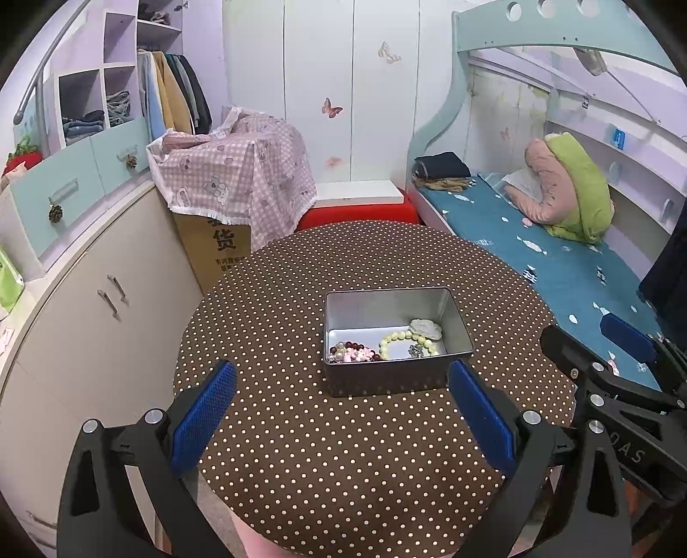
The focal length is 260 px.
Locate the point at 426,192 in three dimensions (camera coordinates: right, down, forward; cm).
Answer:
(48.7, -57.0, 146.4)

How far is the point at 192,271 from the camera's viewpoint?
1.162 metres

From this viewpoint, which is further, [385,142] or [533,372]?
[385,142]

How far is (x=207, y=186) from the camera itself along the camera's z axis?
88.3cm

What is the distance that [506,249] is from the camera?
1.010m

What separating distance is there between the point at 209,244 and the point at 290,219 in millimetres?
390

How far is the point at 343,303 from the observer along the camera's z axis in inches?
12.17

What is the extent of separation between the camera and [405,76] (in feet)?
4.044

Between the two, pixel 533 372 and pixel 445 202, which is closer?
pixel 533 372

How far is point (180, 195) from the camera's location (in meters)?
0.879

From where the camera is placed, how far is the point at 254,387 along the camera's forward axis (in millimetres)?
282

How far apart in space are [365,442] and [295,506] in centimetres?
9.7

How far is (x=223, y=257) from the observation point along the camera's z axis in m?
1.134

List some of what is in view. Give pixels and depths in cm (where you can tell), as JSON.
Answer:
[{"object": "round polka-dot table", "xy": [365, 472], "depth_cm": 21.0}, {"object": "bed", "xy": [558, 266], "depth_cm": 91.9}, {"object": "small silver charm", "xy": [415, 351]}, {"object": "pale yellow-green bead bracelet", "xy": [393, 338]}, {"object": "open metal tin", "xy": [344, 386], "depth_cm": 25.7}]

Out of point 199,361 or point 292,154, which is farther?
point 292,154

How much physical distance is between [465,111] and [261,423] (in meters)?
1.967

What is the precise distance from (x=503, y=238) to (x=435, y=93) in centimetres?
106.0

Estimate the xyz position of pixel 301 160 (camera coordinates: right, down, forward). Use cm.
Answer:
(-24.6, -72.0, 136.6)
